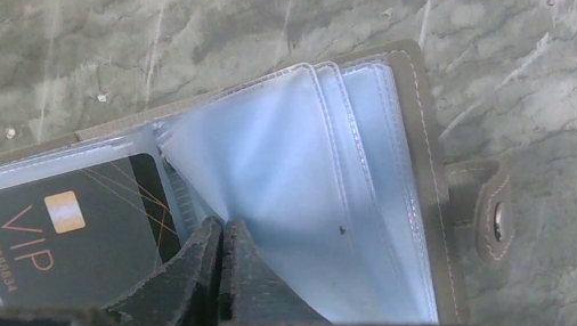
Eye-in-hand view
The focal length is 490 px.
Query: Is pixel <486, 117> in front of pixel <212, 266>, as seen from the camera?
Result: no
Query: Is pixel <447, 276> in front of pixel <205, 227>, as seen from the camera?
Result: no
Query: Is pixel <496, 316> in front of pixel <398, 25>, as seen from the camera?
Result: no
Query: Estimate depth: pixel <457, 161>.
Result: 16.0 centimetres
Query: Straight-line distance, pixel <398, 25> to pixel <496, 316>?
Result: 10.5 centimetres
